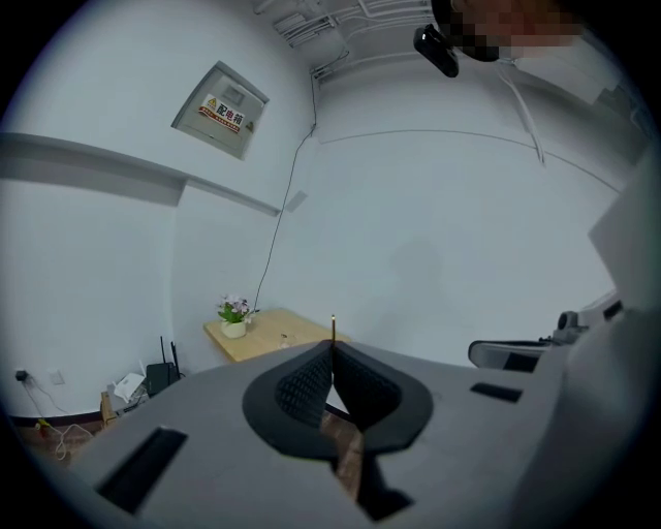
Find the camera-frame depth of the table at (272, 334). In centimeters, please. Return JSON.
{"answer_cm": 77.0}
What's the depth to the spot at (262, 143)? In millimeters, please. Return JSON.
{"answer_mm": 850}
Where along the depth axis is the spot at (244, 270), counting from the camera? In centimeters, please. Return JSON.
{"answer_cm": 100.6}
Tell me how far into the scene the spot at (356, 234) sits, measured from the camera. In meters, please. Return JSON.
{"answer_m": 0.974}
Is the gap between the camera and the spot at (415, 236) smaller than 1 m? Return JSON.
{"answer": true}
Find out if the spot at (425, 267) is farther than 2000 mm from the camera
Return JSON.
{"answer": false}
